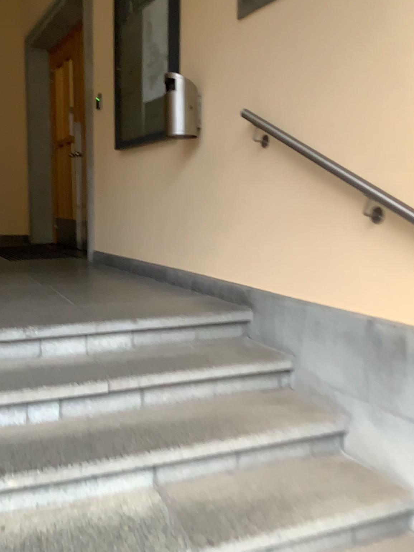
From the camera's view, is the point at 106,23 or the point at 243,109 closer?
the point at 243,109

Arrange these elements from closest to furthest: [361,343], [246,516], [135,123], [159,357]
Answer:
[246,516] → [361,343] → [159,357] → [135,123]

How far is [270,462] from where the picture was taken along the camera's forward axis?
2.02m

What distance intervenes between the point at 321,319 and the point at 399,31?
105 cm

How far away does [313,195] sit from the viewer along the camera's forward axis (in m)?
2.29

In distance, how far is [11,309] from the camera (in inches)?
104

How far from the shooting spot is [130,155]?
4.11m

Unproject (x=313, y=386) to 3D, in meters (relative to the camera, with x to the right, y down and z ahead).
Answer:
(0.42, 0.44, 2.31)

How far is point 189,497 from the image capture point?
1826mm

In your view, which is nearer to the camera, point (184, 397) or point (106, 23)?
point (184, 397)

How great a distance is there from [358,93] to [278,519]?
1.44 m

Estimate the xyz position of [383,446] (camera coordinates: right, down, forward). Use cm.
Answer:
(59, 57, 197)

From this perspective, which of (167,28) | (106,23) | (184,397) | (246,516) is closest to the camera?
(246,516)

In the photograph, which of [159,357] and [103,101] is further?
[103,101]

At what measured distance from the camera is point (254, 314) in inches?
103

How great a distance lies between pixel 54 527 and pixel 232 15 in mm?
2345

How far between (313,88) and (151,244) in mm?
1780

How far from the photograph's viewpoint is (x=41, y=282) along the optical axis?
3.50 meters

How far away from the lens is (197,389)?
2.23 meters

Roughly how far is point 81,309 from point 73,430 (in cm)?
81

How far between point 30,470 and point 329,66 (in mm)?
1761

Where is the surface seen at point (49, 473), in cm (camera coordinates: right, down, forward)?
(-48, 60, 173)

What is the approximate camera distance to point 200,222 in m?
3.14
